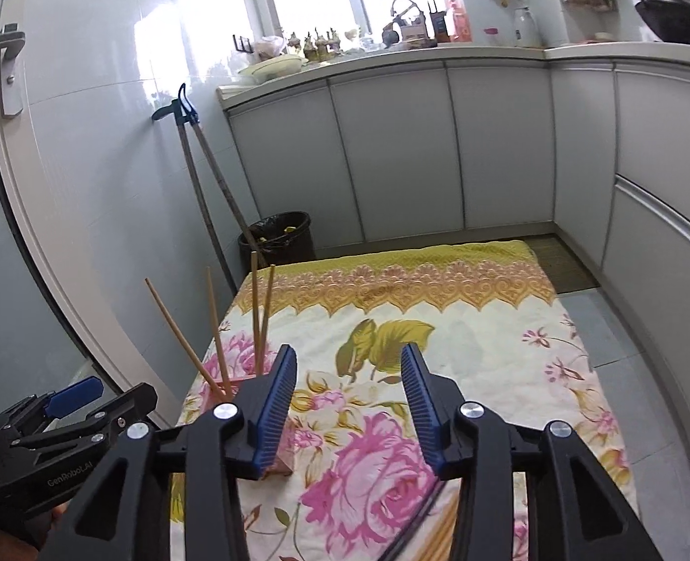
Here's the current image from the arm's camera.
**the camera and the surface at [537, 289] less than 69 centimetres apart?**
Yes.

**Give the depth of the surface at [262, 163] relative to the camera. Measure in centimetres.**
107.5 centimetres.

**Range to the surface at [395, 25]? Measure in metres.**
1.145 metres.

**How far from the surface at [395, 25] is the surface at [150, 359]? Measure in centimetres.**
173.6 centimetres.

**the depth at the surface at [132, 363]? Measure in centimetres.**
41.4 centimetres.

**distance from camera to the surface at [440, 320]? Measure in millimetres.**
447 millimetres.

